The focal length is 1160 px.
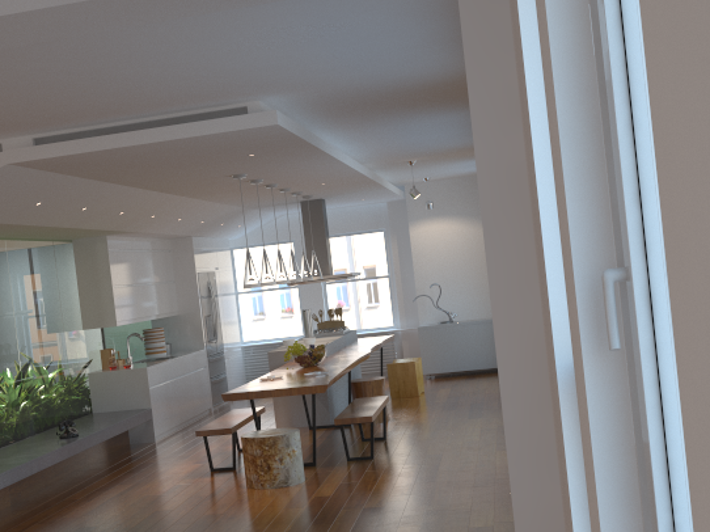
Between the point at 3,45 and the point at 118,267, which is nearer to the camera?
the point at 3,45

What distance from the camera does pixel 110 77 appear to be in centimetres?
594

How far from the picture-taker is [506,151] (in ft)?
10.0

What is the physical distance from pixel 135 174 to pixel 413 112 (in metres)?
2.20

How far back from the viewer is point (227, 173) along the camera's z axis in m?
9.85

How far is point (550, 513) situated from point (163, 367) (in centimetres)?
1016

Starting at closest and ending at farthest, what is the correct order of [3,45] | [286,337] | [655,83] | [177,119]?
[655,83]
[3,45]
[177,119]
[286,337]

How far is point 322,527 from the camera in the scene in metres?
7.25

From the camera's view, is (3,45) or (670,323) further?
(3,45)

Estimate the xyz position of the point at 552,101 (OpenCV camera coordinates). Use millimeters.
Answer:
(253, -212, 1553)

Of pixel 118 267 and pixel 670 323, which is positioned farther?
pixel 118 267

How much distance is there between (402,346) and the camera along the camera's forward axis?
17.0 meters

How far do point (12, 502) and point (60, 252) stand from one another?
3.50m

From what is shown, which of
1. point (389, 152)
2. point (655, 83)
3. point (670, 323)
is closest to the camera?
point (655, 83)

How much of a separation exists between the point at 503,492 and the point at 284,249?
9919mm

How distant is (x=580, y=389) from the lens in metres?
1.59

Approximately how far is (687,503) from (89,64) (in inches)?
187

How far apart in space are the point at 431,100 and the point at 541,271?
5713mm

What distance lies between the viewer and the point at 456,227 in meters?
16.4

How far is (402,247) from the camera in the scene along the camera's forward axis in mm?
16953

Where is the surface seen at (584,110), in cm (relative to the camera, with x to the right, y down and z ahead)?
(28, -19, 147)

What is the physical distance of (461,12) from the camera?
121 inches

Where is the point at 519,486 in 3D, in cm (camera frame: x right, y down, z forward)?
(43, 58, 306)
